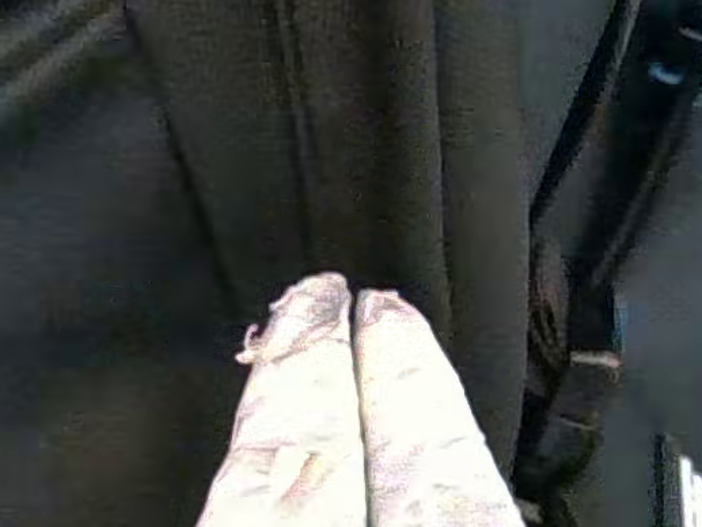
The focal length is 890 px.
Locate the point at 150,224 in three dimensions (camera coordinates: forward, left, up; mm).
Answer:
(143, 33, 6)

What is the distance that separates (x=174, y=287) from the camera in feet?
0.48

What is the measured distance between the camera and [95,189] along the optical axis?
13.9 cm

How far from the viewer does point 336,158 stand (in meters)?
0.14

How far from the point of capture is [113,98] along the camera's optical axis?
136mm

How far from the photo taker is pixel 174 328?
5.81 inches

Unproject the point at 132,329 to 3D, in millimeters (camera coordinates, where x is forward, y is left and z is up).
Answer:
(146, 37, -11)

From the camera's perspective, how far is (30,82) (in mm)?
132

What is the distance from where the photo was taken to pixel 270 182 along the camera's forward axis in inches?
5.55

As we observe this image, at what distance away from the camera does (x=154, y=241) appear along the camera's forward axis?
5.65 inches

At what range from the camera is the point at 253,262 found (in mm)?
146
